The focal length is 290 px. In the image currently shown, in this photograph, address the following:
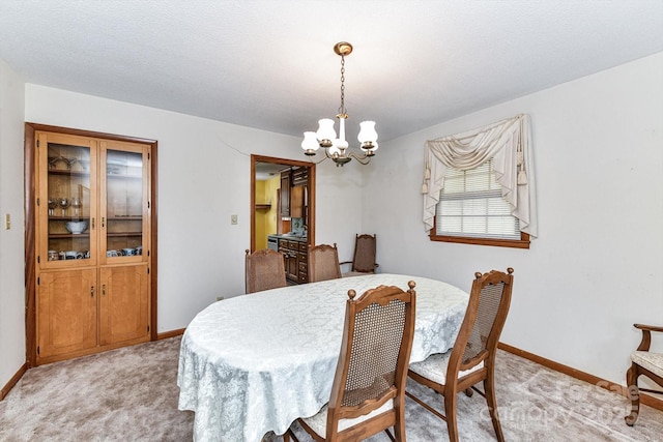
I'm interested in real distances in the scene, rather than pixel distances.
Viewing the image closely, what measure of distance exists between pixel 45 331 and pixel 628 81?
5.34m

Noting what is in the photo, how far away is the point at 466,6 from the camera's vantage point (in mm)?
1605

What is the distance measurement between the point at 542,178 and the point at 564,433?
6.65ft

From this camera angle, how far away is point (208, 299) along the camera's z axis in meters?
3.47

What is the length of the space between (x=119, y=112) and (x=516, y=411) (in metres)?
4.35

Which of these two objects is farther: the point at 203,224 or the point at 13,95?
the point at 203,224

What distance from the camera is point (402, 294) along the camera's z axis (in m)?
1.24

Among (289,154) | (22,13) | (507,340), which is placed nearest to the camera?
(22,13)

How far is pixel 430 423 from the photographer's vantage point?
6.20 feet

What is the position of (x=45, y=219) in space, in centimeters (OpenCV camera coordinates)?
(-262, -1, 263)

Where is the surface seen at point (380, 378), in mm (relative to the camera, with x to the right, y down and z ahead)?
(222, 709, 1298)

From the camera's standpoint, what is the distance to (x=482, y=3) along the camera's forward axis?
158 cm

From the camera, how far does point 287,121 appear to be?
3488 millimetres

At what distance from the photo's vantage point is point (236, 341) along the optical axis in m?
1.39

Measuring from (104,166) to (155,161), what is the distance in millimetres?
451

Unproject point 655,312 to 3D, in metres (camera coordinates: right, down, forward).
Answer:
(2.37, 0.67, 2.11)

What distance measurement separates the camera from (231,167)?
3.61m

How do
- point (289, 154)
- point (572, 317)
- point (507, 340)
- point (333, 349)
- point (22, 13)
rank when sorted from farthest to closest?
point (289, 154) → point (507, 340) → point (572, 317) → point (22, 13) → point (333, 349)

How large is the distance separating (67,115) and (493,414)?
13.7ft

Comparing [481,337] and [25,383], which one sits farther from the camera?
[25,383]

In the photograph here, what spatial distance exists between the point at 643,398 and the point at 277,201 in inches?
252

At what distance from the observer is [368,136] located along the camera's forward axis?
2066mm

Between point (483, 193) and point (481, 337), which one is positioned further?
point (483, 193)
